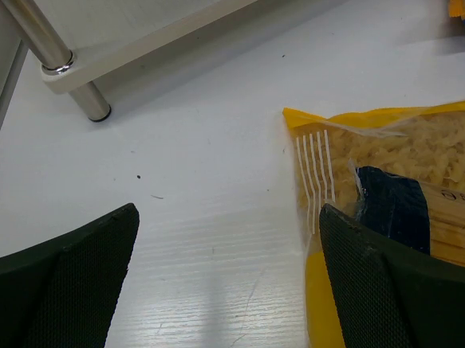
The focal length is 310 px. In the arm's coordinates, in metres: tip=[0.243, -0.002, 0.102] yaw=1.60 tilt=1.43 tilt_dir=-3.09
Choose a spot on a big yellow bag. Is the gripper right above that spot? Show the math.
Big yellow bag: at (442, 144)
Spot straight below the gripper: (245, 263)
Gap right in the image: about 0.141 m
Gap up in the image: about 0.066 m
Image right, in the arm's axes = (cos(yaw), sin(yaw)) = (cos(1.60), sin(1.60)) = (-0.029, 1.000)
Image up, in the arm's axes = (-sin(yaw), cos(yaw)) = (-1.000, -0.029)
Move = gap right * image right + gap up * image up = 0.141 * (-0.029, 1.000) + 0.066 * (-1.000, -0.029) = (-0.070, 0.139) m
New position = tip + move = (0.243, -0.002) + (-0.070, 0.139) = (0.173, 0.137) m
Distance to move = sqrt((-0.070)^2 + 0.139^2) = 0.156 m
Lined up (within 0.02 m)? 0.156 >= 0.02, so no
